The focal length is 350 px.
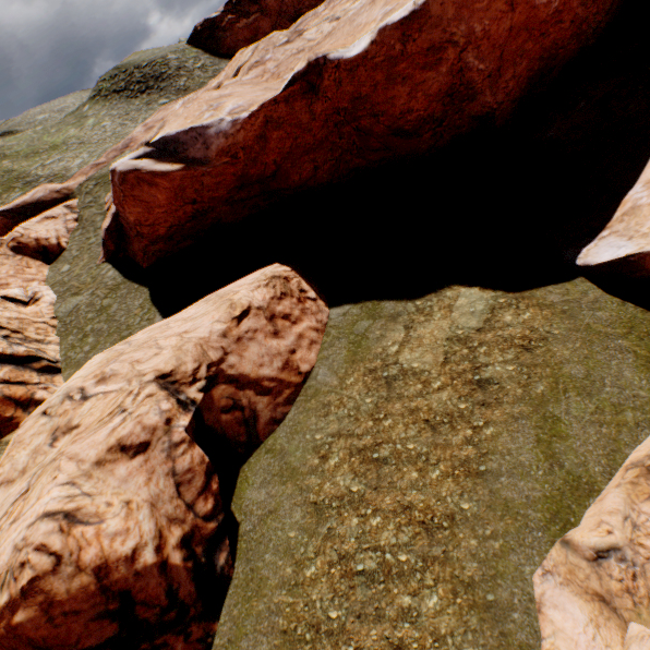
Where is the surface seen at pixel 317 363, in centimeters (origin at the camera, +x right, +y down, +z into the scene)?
(-28, 157, 1383)

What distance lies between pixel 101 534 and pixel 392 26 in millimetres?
19929

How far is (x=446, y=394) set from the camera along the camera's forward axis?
1156 cm

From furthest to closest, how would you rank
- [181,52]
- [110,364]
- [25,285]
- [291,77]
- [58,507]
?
[181,52]
[25,285]
[291,77]
[110,364]
[58,507]

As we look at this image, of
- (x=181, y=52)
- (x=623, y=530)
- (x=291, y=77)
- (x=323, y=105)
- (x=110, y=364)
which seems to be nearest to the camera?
(x=623, y=530)

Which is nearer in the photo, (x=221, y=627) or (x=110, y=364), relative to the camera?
(x=221, y=627)

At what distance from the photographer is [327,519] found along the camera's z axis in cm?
989

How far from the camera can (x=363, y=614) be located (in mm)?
8288

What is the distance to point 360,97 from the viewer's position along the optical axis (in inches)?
658

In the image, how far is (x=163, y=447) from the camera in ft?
32.9

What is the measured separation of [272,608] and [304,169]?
1947 cm

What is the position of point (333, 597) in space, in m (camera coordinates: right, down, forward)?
(0.21, 6.90, 8.64)

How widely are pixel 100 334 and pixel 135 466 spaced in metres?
12.1

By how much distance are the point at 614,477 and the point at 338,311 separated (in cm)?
1041

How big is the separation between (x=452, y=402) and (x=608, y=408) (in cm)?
426

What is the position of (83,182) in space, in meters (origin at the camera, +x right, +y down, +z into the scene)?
(-21.51, -12.61, 31.66)

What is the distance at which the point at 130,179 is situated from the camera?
17.6 meters

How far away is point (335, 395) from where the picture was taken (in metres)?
12.7

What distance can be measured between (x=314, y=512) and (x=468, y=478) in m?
4.53

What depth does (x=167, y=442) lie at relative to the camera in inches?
399

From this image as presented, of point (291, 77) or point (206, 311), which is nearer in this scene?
point (206, 311)

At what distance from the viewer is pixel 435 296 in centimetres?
1433

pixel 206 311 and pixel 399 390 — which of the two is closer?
pixel 399 390
